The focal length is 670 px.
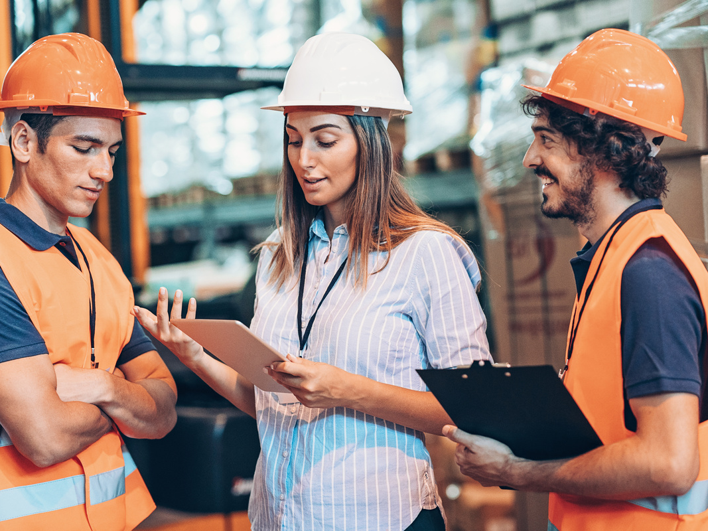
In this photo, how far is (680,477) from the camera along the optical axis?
1.21 meters

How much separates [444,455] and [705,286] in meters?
3.13

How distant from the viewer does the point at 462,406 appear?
137 centimetres

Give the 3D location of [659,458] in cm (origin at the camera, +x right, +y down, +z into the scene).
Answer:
(54, 34, 120)

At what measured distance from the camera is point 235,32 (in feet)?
18.3

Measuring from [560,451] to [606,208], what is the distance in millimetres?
536

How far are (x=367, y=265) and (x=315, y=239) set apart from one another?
0.25 meters

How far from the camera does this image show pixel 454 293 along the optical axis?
1.60m

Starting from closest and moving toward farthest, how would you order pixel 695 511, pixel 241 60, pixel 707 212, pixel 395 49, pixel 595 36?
1. pixel 695 511
2. pixel 595 36
3. pixel 707 212
4. pixel 395 49
5. pixel 241 60

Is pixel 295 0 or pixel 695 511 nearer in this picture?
pixel 695 511

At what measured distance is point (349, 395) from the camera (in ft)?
4.95

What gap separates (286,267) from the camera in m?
1.86

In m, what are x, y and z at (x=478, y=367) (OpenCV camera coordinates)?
(0.23, 0.19, 1.25)

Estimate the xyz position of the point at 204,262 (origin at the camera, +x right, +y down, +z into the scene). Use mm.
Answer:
(-1413, -28, 6322)

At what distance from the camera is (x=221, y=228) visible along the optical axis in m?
6.79

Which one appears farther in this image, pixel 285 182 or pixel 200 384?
pixel 200 384

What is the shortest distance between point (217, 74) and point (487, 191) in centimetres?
173

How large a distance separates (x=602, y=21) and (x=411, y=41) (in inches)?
82.2

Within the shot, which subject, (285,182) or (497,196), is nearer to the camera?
(285,182)

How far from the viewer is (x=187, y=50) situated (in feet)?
18.5

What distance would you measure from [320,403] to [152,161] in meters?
5.20

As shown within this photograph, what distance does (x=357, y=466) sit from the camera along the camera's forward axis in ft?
5.15

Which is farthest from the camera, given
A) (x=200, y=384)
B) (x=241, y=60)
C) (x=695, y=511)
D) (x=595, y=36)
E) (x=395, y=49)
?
(x=241, y=60)
